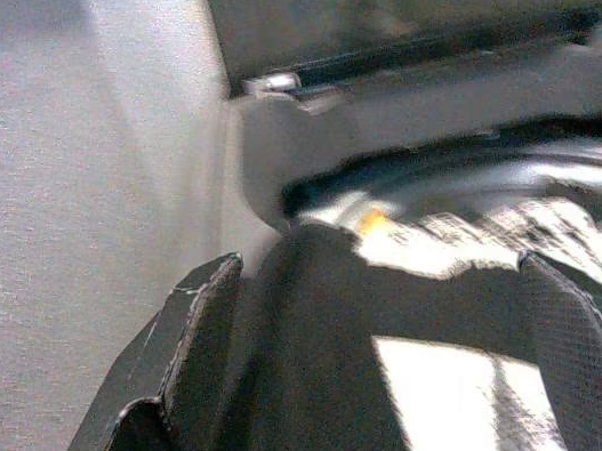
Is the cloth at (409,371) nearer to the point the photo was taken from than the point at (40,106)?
yes
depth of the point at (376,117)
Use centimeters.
around 46.4 cm
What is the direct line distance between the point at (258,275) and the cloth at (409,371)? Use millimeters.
around 62 mm
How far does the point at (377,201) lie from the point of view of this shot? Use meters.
around 0.521 m
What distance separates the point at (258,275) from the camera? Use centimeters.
around 17.0 cm
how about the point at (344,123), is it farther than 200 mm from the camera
yes
